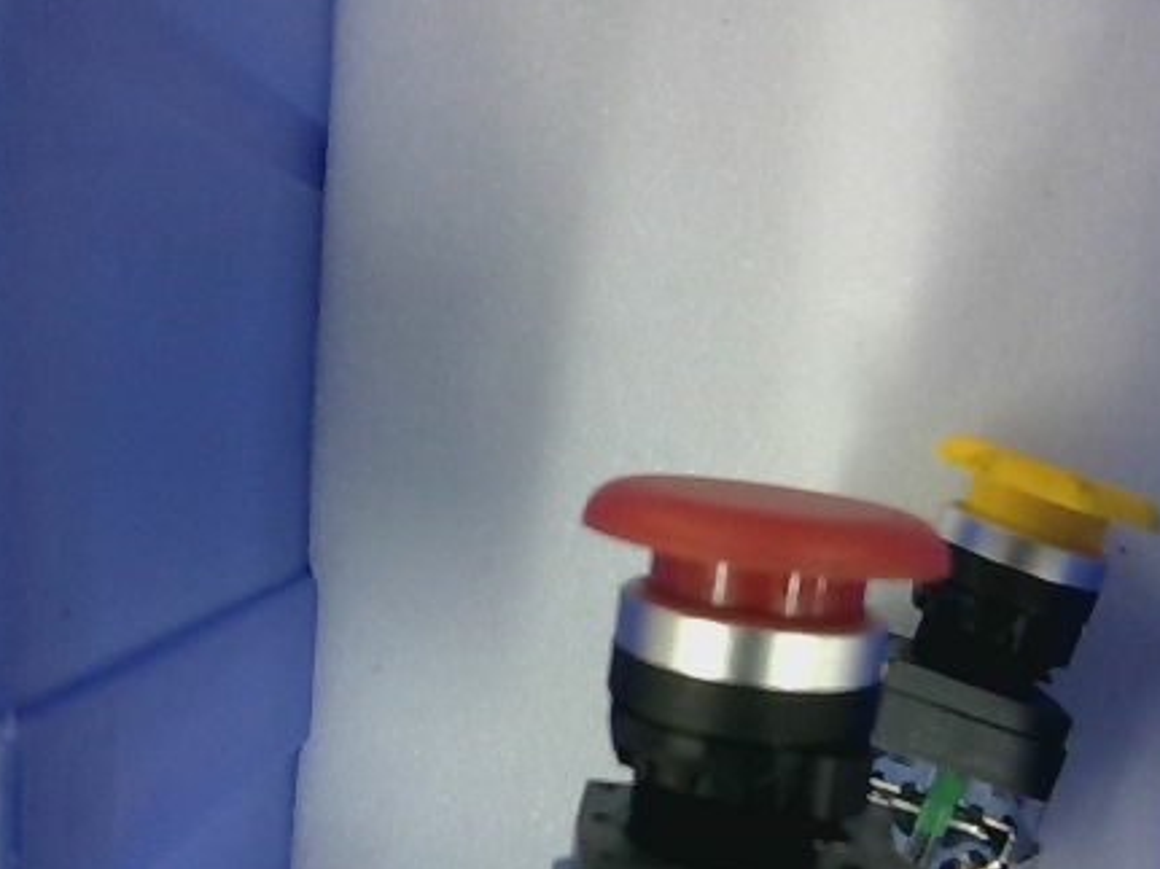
Prompt: Putting the red-capped button located at (744, 550) into the spot the yellow-capped button located at (1026, 496) currently occupies means moving it which way in the image, right or left?
Response: right

Prompt: In Hebrew reading order, which of the yellow-capped button located at (1026, 496) or the red-capped button located at (744, 550) would be read last?
Response: the red-capped button

